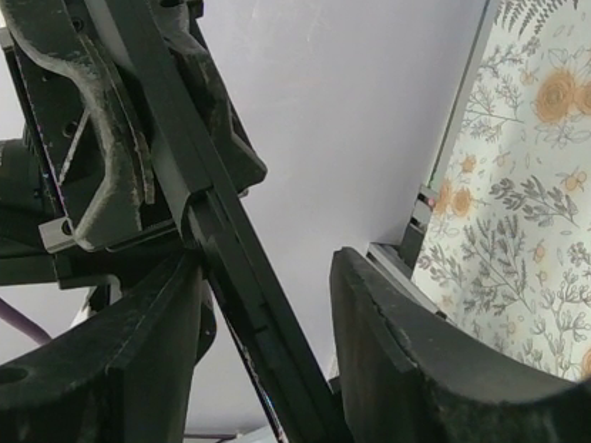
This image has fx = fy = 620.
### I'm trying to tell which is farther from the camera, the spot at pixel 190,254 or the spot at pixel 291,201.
the spot at pixel 291,201

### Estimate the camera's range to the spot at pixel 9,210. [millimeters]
266 mm

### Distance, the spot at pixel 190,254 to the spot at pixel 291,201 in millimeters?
589 mm

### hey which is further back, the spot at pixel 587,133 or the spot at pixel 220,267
the spot at pixel 587,133

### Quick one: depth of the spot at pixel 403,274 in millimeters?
702 mm

